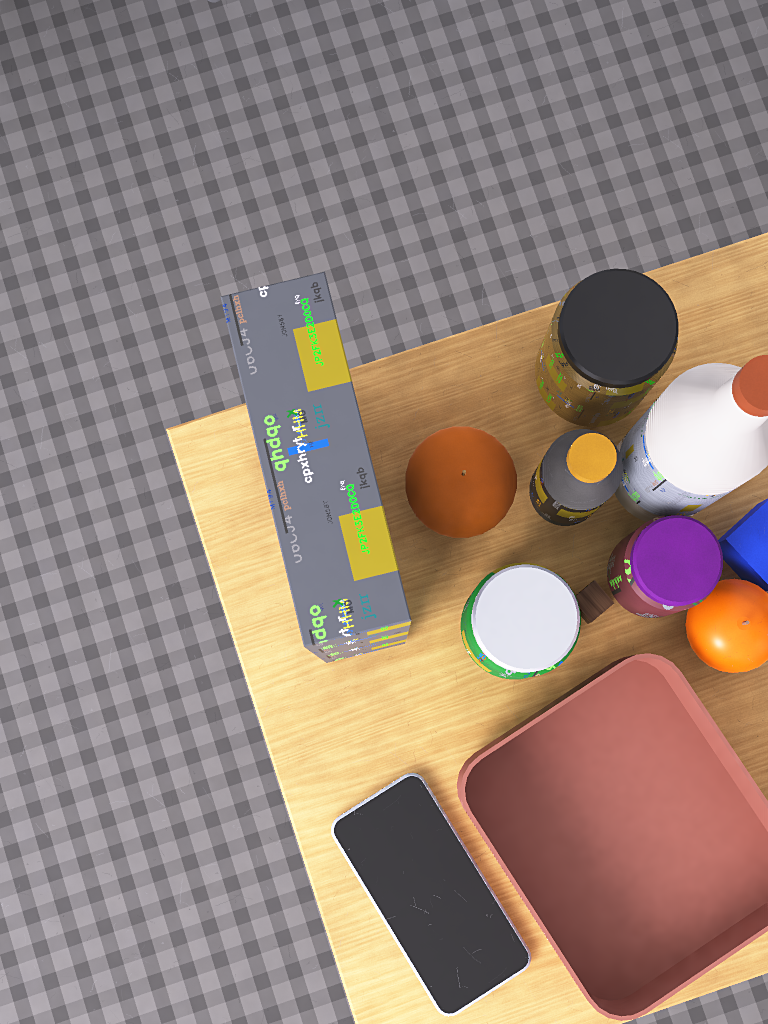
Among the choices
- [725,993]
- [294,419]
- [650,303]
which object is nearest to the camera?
[294,419]

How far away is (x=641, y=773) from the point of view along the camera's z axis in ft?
3.40

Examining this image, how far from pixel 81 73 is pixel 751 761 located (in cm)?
145.8

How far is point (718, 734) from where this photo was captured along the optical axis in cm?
99.0

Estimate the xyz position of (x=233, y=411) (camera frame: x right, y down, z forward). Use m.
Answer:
(-0.110, -0.074, 1.076)

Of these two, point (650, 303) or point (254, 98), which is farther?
point (254, 98)

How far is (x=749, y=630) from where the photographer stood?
994mm

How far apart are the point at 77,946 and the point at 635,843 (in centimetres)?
109.1

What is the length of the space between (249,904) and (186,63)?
1154 millimetres

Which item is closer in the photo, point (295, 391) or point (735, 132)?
point (295, 391)

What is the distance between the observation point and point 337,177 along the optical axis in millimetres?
2035

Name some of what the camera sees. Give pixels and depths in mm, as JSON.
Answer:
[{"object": "bottle", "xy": [697, 441], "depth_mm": 854}, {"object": "bin", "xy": [627, 833], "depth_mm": 1032}]

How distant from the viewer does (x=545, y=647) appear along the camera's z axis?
3.114ft

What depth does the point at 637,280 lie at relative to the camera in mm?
950

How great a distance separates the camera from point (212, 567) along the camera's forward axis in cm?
106.2

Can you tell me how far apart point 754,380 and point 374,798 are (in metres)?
0.43

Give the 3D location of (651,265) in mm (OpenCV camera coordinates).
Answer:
(368, -339, 2017)

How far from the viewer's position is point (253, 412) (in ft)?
2.57
